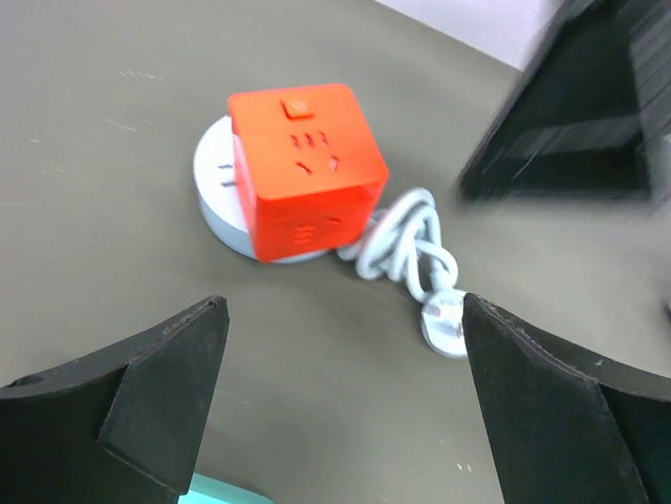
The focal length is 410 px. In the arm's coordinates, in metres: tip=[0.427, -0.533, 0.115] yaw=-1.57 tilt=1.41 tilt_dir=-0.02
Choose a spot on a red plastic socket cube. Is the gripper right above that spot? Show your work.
Red plastic socket cube: pixel (304, 168)
Going straight down, the gripper lands at: (318, 366)
Gap right in the picture ≈ -0.018 m
Gap up in the picture ≈ 0.058 m
Picture right, in the arm's axes = (cos(yaw), sin(yaw)) = (cos(-1.57), sin(-1.57)) = (0.001, -1.000)
Picture up, in the arm's axes = (-sin(yaw), cos(yaw)) = (1.000, 0.001)
Move = gap right × picture right + gap up × picture up = -0.018 × (0.001, -1.000) + 0.058 × (1.000, 0.001) = (0.058, 0.018) m
New position = tip + move = (0.427, -0.533) + (0.058, 0.018) = (0.485, -0.515) m
Length of the move = √(0.058² + 0.018²) = 0.061 m
Lined up (within 0.02 m)? 0.061 ≥ 0.02, so no
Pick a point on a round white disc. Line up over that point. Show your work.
Round white disc: pixel (215, 184)
Going straight down, the gripper lands at: (318, 366)
Gap right in the picture ≈ -0.064 m
Gap up in the picture ≈ 0.085 m
Picture right, in the arm's axes = (cos(yaw), sin(yaw)) = (cos(-1.57), sin(-1.57)) = (0.001, -1.000)
Picture up, in the arm's axes = (-sin(yaw), cos(yaw)) = (1.000, 0.001)
Move = gap right × picture right + gap up × picture up = -0.064 × (0.001, -1.000) + 0.085 × (1.000, 0.001) = (0.085, 0.064) m
New position = tip + move = (0.427, -0.533) + (0.085, 0.064) = (0.512, -0.469) m
Length of the move = √(0.085² + 0.064²) = 0.106 m
Lined up to begin with (within 0.02 m)? 0.106 ≥ 0.02, so no
